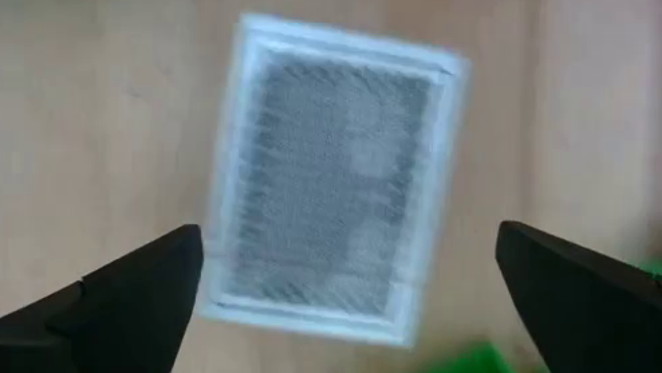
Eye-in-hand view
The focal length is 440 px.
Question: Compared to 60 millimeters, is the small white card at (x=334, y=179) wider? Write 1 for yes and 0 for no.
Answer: 1

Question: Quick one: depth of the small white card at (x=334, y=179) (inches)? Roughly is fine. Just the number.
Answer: 6

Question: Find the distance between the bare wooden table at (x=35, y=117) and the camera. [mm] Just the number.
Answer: 141

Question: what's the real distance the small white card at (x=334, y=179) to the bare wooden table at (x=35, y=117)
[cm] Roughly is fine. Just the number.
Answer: 10

